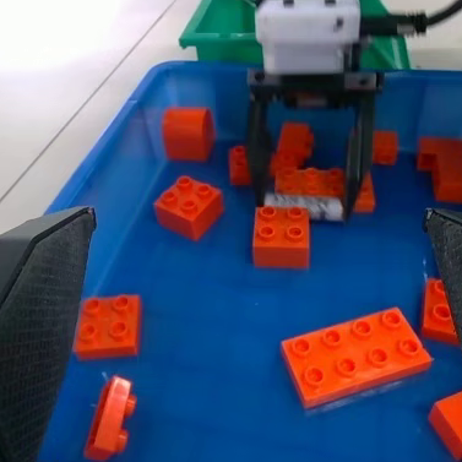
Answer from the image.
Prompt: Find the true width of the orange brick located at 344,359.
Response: 30 mm

